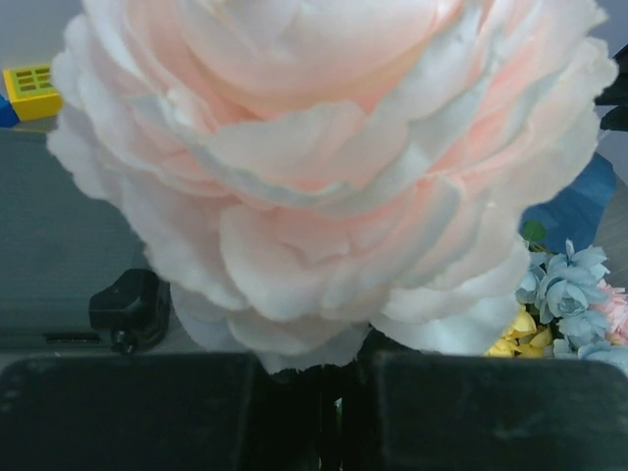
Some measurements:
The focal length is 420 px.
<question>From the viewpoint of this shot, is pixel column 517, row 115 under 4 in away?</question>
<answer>Yes</answer>
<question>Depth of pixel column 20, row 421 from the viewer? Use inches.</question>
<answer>1.3</answer>
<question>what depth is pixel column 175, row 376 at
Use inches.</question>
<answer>1.3</answer>
